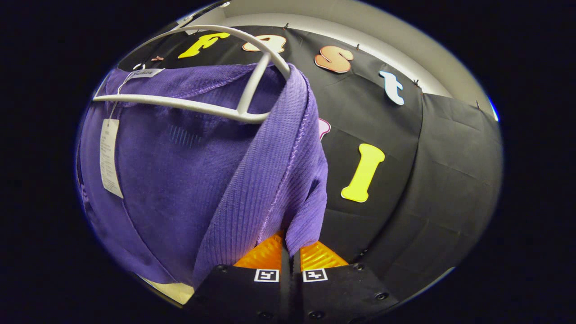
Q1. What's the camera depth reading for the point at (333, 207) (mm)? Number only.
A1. 563

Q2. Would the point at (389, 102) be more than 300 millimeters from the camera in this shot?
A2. yep

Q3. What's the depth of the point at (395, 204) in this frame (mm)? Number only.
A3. 585

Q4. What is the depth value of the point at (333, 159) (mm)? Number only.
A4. 539

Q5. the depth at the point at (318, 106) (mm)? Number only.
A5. 524

